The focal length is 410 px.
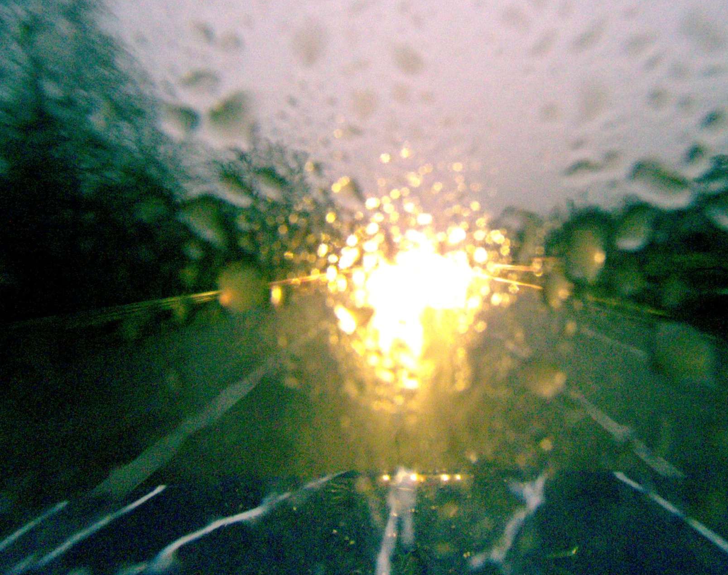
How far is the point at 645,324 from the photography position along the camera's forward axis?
865 centimetres

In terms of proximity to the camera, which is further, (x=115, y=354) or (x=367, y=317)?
(x=367, y=317)

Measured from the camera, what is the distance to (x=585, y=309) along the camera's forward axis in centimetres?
1154

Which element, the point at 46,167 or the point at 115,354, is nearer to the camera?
the point at 115,354

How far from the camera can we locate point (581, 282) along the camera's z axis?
17411mm

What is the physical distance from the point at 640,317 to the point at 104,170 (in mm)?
33884

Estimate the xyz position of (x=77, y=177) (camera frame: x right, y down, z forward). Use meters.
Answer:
(-19.82, -7.79, 30.78)

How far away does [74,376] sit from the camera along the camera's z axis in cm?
721

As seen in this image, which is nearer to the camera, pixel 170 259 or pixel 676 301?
pixel 676 301

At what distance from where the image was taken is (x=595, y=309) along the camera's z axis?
11421 mm

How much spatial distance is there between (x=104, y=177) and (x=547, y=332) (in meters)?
30.7

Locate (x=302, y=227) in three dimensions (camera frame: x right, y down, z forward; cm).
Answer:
(-1097, -1126, 7740)

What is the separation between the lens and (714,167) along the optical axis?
226 ft

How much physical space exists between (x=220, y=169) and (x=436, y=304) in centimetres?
5116

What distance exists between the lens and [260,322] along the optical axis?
1230 centimetres

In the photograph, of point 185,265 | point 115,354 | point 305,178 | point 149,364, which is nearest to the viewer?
point 149,364

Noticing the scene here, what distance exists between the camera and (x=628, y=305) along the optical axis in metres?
11.0

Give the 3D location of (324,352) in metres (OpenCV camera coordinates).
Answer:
(-0.70, 1.20, 7.84)

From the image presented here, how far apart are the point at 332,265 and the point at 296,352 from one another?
158ft

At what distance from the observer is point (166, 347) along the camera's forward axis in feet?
29.6

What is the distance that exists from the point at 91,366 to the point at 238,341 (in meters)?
2.56

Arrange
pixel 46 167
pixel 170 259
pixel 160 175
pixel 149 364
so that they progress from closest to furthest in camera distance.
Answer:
1. pixel 149 364
2. pixel 170 259
3. pixel 46 167
4. pixel 160 175

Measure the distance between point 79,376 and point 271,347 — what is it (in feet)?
9.97
